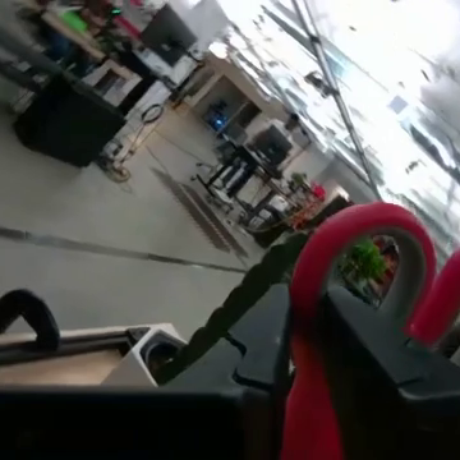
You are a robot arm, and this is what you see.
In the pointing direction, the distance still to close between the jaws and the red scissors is 0.2 inches.
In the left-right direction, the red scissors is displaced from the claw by 1.3 inches to the right.
